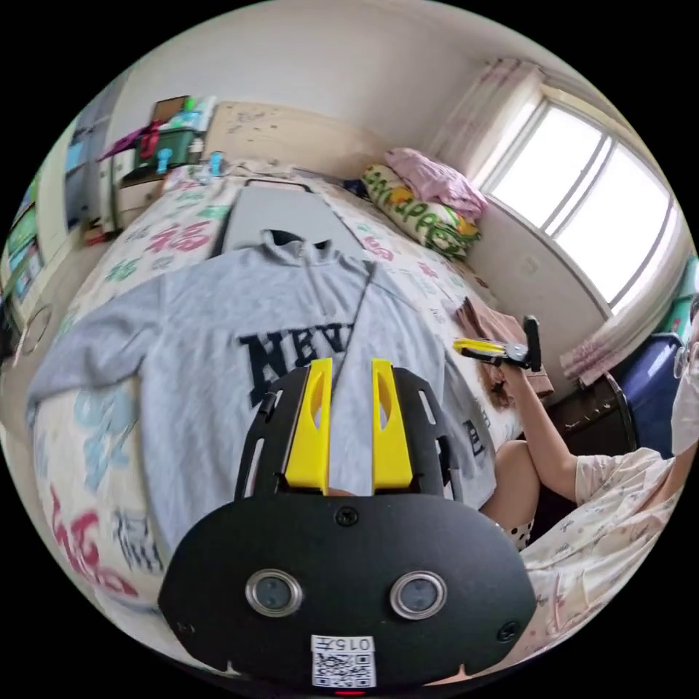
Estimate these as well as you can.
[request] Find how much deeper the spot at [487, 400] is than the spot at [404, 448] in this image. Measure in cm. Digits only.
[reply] 40.7
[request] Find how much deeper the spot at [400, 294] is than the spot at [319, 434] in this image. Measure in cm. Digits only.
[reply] 47.1
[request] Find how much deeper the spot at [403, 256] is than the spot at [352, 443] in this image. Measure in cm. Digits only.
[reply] 53.9
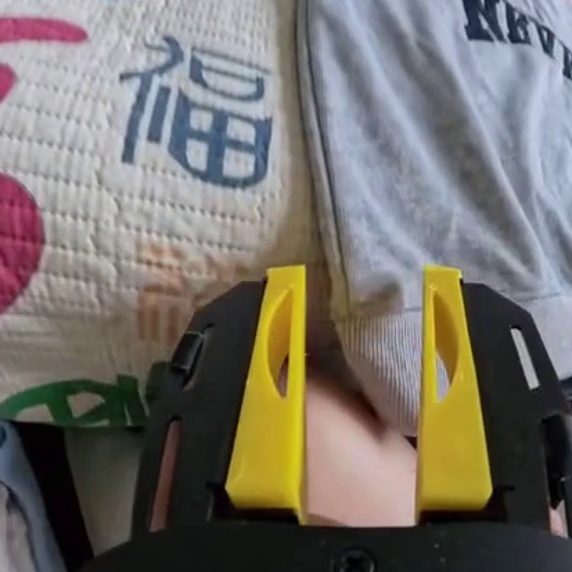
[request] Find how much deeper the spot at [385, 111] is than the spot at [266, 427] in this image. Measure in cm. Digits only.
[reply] 13.2
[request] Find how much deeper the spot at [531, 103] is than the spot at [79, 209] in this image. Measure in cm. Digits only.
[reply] 14.0
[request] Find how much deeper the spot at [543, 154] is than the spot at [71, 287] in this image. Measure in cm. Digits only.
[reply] 12.0
